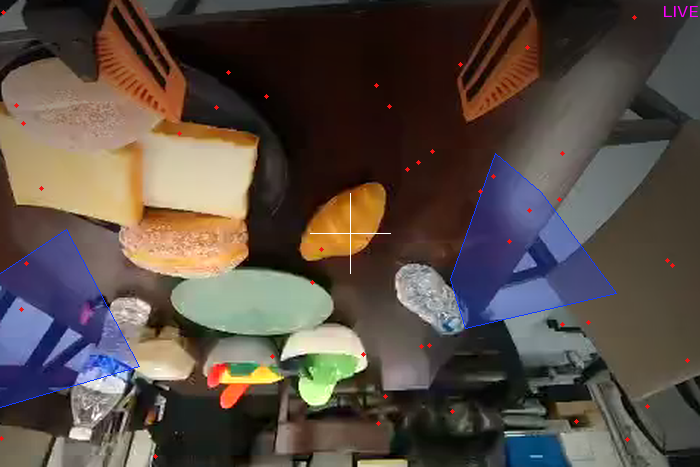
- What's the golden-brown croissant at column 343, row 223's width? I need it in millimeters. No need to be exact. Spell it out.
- Sixty-four millimetres
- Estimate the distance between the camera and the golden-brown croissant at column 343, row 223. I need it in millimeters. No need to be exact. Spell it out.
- Three hundred fifty-six millimetres
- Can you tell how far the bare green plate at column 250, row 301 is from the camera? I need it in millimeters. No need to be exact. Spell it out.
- Five hundred sixty-eight millimetres
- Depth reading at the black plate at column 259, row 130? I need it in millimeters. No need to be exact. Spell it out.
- Three hundred millimetres
